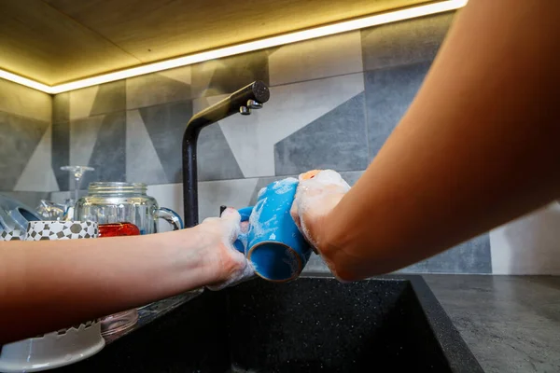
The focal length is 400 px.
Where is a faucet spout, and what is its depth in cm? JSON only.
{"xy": [203, 120], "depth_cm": 71.4}
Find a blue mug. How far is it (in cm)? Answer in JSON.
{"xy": [273, 234], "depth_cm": 44.9}
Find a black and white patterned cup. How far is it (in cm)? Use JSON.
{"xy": [61, 230], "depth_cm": 44.2}
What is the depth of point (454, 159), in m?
0.268
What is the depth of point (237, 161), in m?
0.869
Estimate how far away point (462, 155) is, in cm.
26.5
